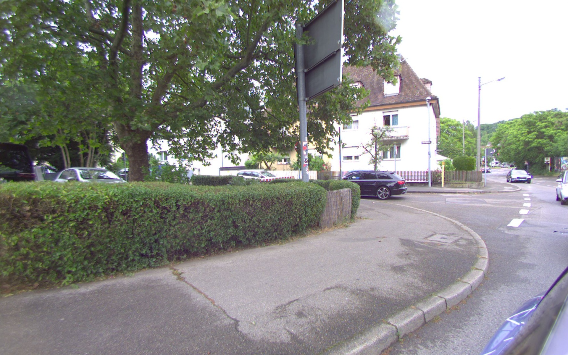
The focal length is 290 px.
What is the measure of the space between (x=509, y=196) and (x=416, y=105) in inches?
453

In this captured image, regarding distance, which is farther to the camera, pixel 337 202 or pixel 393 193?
pixel 393 193

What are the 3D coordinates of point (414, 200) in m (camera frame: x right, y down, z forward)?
(6.48, 1.22, 14.20)

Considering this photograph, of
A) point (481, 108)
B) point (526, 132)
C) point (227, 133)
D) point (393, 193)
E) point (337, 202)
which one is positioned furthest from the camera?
point (526, 132)

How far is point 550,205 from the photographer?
12668 mm

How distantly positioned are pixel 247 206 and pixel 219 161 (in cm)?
3181

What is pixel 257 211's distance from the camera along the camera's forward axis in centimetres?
498

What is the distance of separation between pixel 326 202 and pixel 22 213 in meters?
5.32

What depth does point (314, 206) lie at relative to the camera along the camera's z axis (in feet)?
20.2

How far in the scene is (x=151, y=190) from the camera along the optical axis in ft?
12.2

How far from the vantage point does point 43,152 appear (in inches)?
803

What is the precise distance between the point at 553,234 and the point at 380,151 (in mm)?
20018

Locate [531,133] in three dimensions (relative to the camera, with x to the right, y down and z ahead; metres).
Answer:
(46.88, -7.27, 54.87)

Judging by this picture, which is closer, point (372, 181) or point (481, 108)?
point (372, 181)

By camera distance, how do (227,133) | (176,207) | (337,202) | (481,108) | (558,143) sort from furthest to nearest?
(558,143) → (481,108) → (227,133) → (337,202) → (176,207)

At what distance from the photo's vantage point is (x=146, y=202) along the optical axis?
3.72 meters

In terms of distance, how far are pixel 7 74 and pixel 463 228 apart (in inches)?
415

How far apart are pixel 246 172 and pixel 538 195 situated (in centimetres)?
1938

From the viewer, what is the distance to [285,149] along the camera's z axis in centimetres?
1125

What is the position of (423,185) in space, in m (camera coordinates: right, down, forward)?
(10.36, 0.78, 21.20)

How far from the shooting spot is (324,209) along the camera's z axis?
21.6 feet

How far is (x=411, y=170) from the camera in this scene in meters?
25.4

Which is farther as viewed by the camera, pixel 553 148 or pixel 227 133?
pixel 553 148
